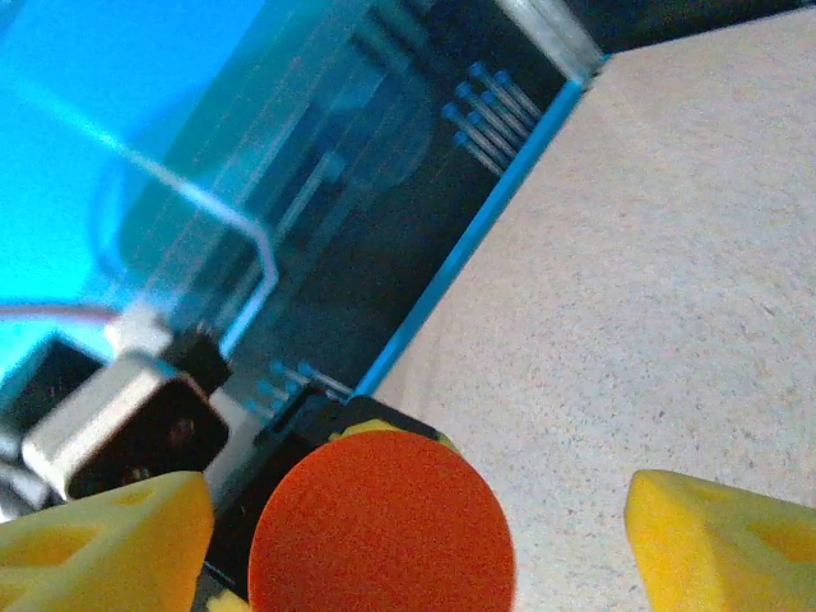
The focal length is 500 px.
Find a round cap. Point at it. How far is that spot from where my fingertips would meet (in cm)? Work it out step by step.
Where the fingertips would meet: pixel (417, 496), depth ≈ 9.3 cm
Round cap: pixel (380, 525), depth ≈ 8.9 cm
Ahead = object depth − fingertip depth = 8.9 − 9.3 = -0.4 cm
Right of the fingertips ≈ -0.7 cm
Down from the fingertips ≈ 0.4 cm
Straight-line distance = √(ahead² + right² + down²) = √((-0.4)² + (-0.7)² + 0.4²) = 0.9 cm
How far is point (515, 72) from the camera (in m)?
0.77
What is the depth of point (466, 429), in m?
0.55
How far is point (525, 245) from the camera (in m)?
0.64
